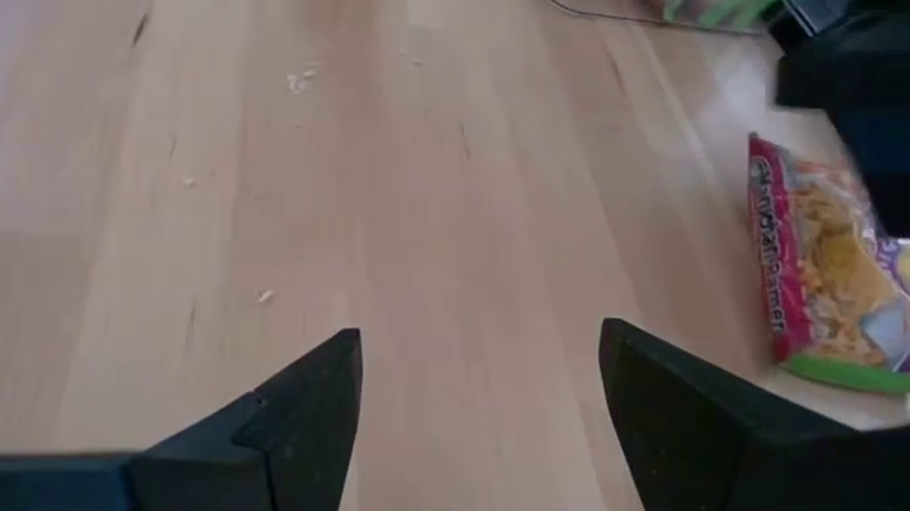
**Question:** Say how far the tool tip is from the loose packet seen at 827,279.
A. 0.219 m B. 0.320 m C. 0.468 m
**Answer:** A

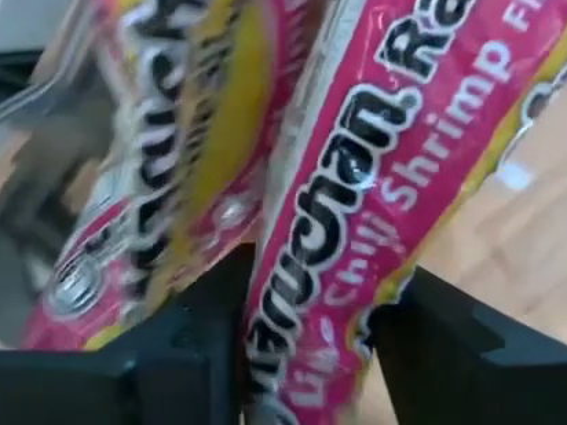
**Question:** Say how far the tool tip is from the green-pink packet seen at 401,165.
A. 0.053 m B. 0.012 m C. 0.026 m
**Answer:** A

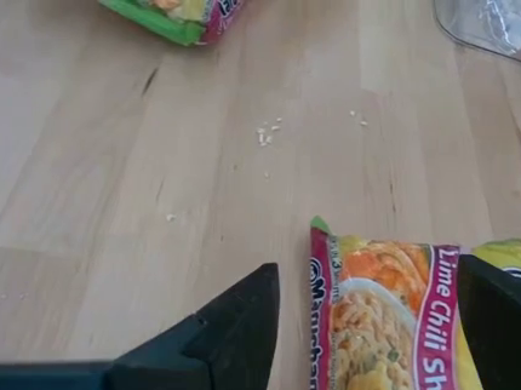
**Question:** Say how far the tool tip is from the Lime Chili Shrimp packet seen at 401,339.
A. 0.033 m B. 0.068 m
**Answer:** B

